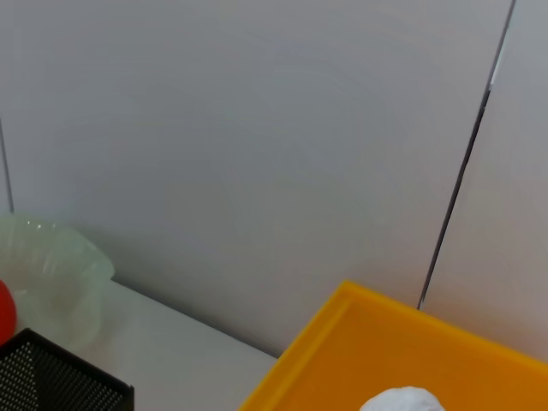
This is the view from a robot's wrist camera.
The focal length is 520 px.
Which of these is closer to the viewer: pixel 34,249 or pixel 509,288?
pixel 509,288
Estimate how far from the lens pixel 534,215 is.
291 mm
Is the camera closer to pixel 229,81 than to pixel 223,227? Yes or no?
yes
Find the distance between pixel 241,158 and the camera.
366 mm
